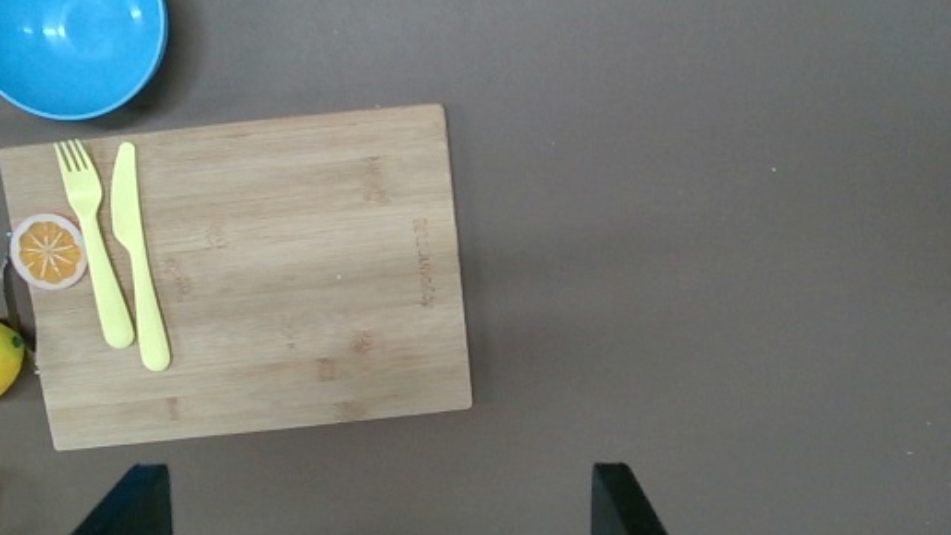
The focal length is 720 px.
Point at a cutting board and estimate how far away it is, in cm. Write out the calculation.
Location: (305, 242)
Edges: (32, 298), (456, 256)
Span in pixels = sqrt((456 - 32)^2 + (298 - 256)^2) = 426 px
Physical span ≈ 32.2 cm
Distance = focal length * physical span / span in pixels = 720 * 32.2 / 426 = 54.4 cm
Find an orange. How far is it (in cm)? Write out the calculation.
Location: (46, 251)
Edges: (47, 214), (47, 288)
Span in pixels = 288 - 214 = 74 px
Physical span ≈ 5.6 cm
Distance = focal length * physical span / span in pixels = 720 * 5.6 / 74 = 54.5 cm
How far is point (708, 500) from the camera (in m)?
0.591
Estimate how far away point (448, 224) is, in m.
0.539
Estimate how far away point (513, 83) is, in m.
0.538
